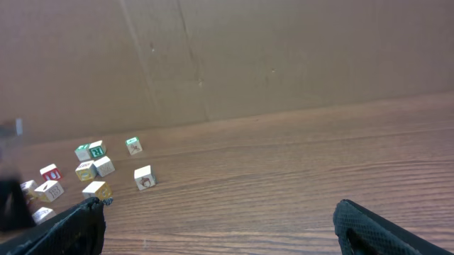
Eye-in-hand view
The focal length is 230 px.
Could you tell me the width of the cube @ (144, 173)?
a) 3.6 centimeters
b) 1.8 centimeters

a

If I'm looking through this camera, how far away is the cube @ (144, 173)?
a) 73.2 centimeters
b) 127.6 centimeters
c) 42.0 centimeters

c

